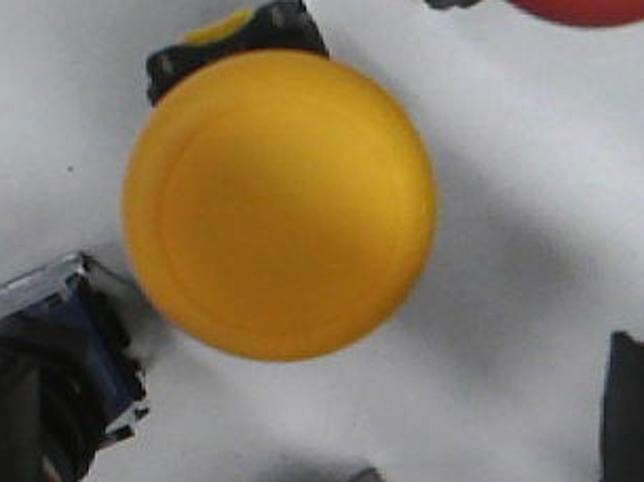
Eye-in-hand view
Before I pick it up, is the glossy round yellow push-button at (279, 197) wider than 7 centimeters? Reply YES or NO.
NO
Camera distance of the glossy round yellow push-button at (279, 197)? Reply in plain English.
In camera coordinates, the glossy round yellow push-button at (279, 197) has a depth of 12.4 centimeters.
